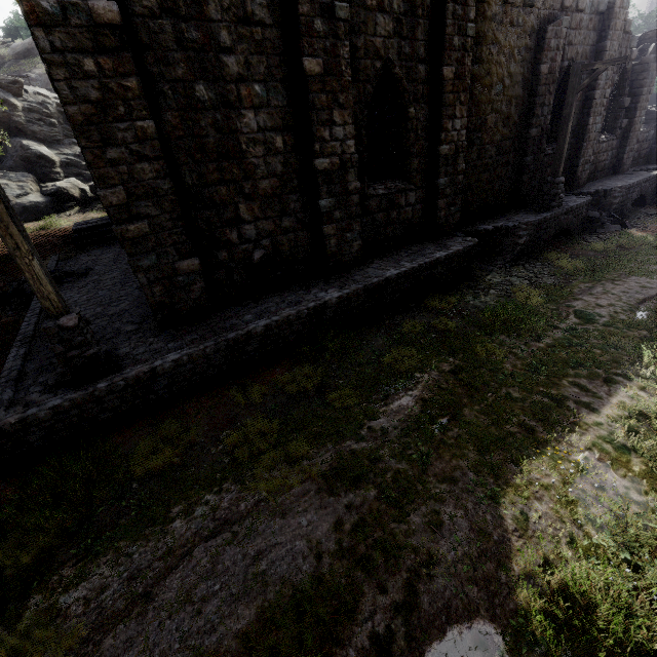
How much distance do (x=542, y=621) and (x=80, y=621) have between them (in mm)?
4579

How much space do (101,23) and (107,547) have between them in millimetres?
7910

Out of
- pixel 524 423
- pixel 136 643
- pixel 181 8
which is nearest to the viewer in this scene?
pixel 136 643

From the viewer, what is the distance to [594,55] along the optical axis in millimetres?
13875

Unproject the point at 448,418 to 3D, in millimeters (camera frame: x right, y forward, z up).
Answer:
(2009, 5520, -1509)

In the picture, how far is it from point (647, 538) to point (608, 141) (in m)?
21.3

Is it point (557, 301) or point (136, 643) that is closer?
point (136, 643)

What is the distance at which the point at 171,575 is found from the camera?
3.75m

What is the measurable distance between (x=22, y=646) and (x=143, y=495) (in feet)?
5.61

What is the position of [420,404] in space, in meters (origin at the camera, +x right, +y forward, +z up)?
(1.63, 5.84, -1.36)

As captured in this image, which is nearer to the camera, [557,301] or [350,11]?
[350,11]

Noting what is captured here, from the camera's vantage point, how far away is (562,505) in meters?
4.05

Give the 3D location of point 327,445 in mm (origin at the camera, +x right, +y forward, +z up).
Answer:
(-8, 5195, -1843)

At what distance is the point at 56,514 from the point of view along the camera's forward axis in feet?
14.5

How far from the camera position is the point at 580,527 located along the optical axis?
383cm

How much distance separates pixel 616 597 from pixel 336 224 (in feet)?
28.2

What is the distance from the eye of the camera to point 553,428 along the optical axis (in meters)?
5.00

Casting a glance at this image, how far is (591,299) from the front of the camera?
29.1 feet

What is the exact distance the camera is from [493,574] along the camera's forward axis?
3.49 meters

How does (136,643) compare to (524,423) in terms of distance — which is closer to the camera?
(136,643)

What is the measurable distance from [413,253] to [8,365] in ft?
35.2

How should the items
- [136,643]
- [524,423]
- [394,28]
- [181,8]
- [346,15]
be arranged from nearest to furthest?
1. [136,643]
2. [524,423]
3. [181,8]
4. [346,15]
5. [394,28]

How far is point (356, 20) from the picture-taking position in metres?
7.86
